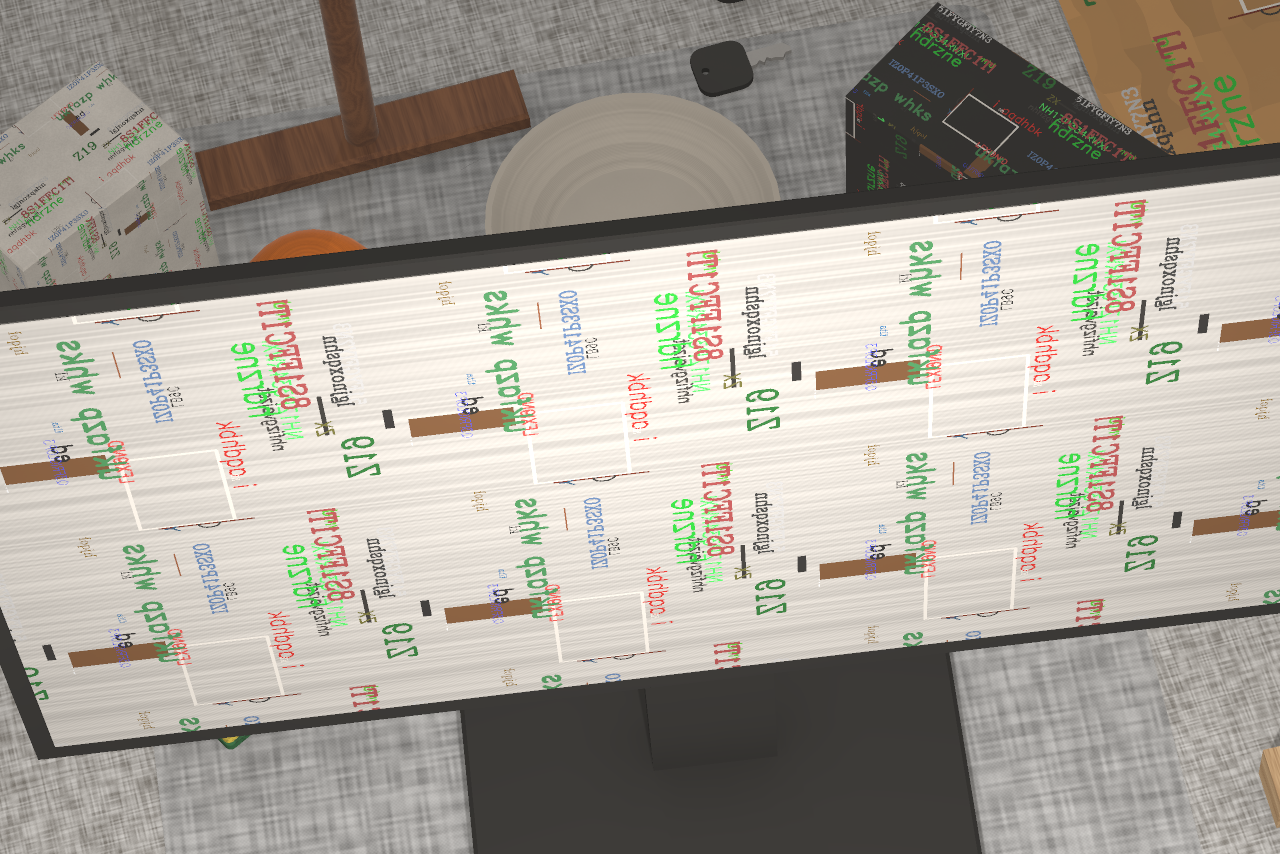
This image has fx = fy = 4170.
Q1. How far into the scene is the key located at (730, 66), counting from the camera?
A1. 6.7 feet

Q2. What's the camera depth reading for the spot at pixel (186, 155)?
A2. 6.1 feet

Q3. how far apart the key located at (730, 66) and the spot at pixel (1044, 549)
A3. 1.4 feet

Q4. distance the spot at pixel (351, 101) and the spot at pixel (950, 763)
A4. 1.4 feet

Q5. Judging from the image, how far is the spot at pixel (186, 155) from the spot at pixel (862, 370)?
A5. 1.4 feet

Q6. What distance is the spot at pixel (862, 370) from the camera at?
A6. 5.1 feet

